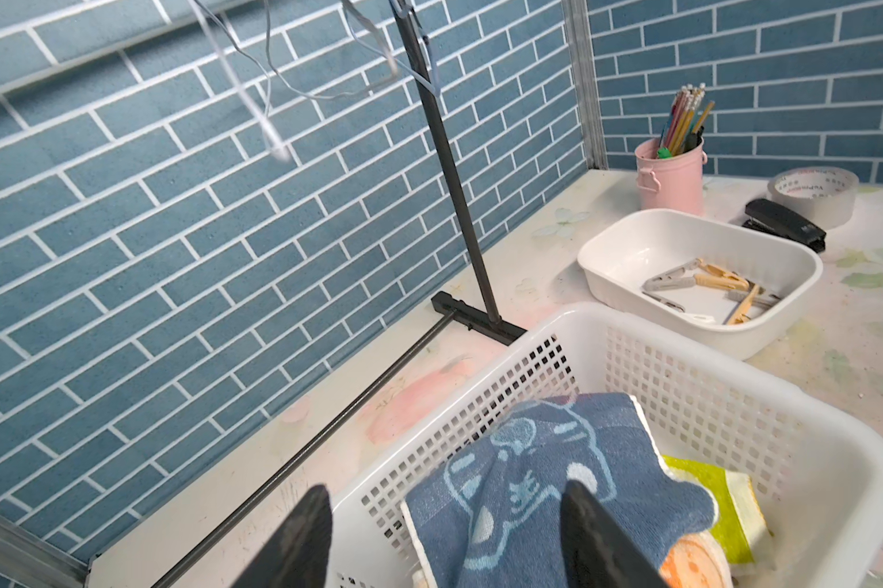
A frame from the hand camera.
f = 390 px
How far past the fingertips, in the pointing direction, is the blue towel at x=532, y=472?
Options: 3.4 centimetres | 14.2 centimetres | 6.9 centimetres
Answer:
14.2 centimetres
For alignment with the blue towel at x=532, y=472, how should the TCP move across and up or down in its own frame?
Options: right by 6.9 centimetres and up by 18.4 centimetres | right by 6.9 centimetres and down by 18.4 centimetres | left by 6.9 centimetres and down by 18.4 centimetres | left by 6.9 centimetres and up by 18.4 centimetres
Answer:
right by 6.9 centimetres and down by 18.4 centimetres
